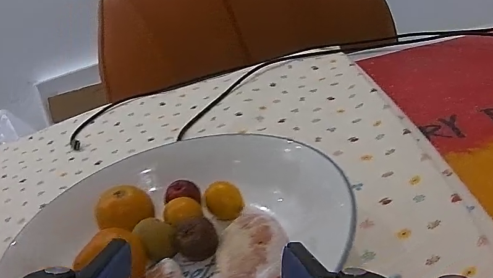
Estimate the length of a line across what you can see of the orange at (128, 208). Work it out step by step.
Real size ≈ 3.8 cm
Endpoints: (95, 208), (154, 208)
Size in the image = 154 - 95 = 59 px
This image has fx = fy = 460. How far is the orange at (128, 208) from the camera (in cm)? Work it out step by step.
Distance from the camera = focal length × real size / size in the image = 460 × 3.8 / 59 = 29.6 cm
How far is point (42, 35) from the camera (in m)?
1.711
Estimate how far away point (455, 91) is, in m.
0.370
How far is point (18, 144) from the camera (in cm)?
56.2
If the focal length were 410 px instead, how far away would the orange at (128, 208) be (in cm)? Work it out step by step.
Distance from the camera = focal length × real size / size in the image = 410 × 3.8 / 59 = 26.4 cm
